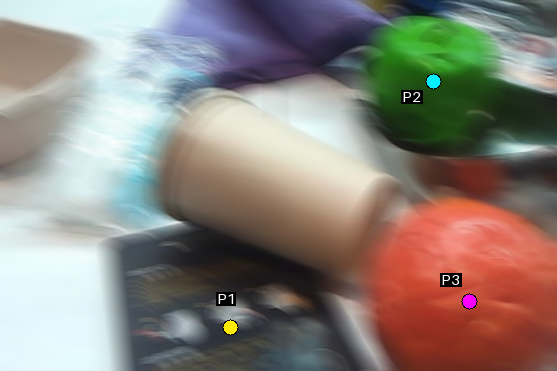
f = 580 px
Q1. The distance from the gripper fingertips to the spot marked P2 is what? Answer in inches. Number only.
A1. 9.9

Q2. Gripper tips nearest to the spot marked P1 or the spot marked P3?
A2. spot marked P3

